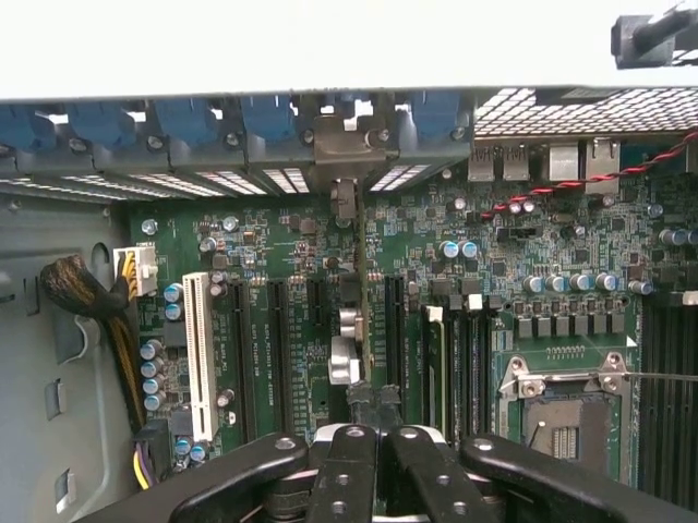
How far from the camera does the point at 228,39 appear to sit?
0.240ft

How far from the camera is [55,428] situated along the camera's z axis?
16.8cm

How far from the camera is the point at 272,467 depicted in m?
0.087

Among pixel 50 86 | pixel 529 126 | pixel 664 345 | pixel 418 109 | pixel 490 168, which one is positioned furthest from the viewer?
pixel 664 345

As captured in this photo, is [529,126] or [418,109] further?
[529,126]

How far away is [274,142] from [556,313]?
0.189 metres

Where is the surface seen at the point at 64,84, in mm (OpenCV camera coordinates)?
(-49, -32, 73)

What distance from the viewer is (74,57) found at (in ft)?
0.238

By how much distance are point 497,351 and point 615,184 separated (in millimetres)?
102

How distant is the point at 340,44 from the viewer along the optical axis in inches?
2.92

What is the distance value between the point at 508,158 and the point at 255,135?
0.145 metres

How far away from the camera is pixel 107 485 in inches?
8.01

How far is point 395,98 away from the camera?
11.3 cm

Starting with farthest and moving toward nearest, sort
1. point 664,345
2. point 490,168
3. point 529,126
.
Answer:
point 664,345
point 490,168
point 529,126

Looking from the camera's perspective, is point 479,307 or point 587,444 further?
point 587,444

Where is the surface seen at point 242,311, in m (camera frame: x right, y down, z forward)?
(-0.055, 0.023, 0.225)

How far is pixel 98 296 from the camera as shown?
162mm

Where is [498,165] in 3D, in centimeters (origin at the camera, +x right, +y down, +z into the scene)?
(7.6, -5.2, 21.7)

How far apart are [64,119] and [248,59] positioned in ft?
0.219

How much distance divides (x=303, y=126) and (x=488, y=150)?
0.419ft

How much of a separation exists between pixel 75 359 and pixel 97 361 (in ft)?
0.063

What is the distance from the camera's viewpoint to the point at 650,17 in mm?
76

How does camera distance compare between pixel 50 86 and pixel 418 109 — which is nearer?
pixel 50 86
